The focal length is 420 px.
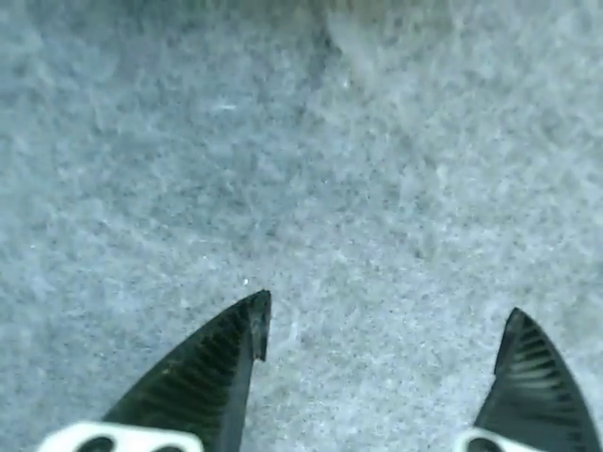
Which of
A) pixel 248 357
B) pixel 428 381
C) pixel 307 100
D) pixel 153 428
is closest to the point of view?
pixel 153 428

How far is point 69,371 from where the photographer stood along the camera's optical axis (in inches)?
5.88

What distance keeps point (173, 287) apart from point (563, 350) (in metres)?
0.142

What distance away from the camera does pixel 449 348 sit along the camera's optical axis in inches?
6.07

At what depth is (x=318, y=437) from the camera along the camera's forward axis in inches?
6.26

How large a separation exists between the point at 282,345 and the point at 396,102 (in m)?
0.091

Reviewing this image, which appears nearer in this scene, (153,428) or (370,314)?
(153,428)

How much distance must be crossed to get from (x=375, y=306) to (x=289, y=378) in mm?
41

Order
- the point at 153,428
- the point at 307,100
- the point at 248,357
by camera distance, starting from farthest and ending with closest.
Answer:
the point at 307,100, the point at 248,357, the point at 153,428

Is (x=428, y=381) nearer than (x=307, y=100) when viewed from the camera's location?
No

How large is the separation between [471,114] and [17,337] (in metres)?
0.169

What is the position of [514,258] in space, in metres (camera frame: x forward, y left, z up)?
(0.148, -0.070, -0.011)

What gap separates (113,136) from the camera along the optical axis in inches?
5.25

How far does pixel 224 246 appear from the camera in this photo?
14.2cm

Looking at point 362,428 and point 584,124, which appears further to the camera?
point 362,428

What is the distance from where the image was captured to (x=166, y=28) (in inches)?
5.03

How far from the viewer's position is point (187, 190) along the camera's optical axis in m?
0.138

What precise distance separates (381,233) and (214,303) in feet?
0.204

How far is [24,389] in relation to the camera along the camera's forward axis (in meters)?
0.150

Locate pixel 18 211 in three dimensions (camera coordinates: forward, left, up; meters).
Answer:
(0.137, 0.095, 0.005)

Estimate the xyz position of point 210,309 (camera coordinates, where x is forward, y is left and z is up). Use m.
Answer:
(0.146, 0.035, -0.029)

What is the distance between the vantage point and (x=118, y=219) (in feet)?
0.455

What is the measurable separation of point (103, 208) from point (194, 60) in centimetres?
5.5
